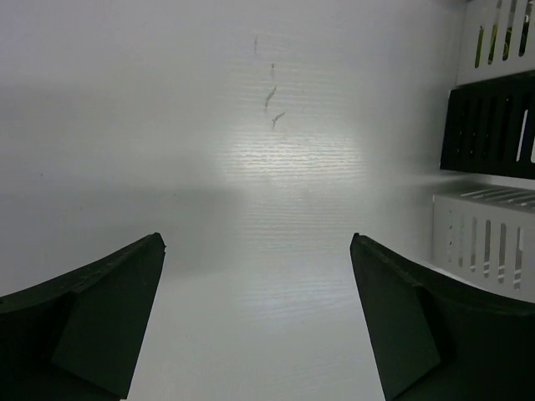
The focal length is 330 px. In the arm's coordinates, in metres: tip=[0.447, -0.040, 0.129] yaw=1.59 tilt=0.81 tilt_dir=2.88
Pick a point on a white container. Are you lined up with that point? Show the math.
White container: at (489, 18)
Where the gripper would land if lowered vertically: (219, 210)
Offset right in the picture ~ 0.226 m
Offset up in the picture ~ 0.158 m
Picture right, in the arm's axes = (cos(yaw), sin(yaw)) = (cos(1.59), sin(1.59)) = (-0.019, 1.000)
Picture up, in the arm's axes = (-sin(yaw), cos(yaw)) = (-1.000, -0.019)
Move = offset right * picture right + offset up * picture up = 0.226 * (-0.019, 1.000) + 0.158 * (-1.000, -0.019) = (-0.162, 0.223) m
Goal = tip + move = (0.447, -0.040) + (-0.162, 0.223) = (0.285, 0.183) m
Distance to move = sqrt((-0.162)**2 + 0.223**2) = 0.276 m
Lined up (within 0.02 m)? 0.276 >= 0.02, so no
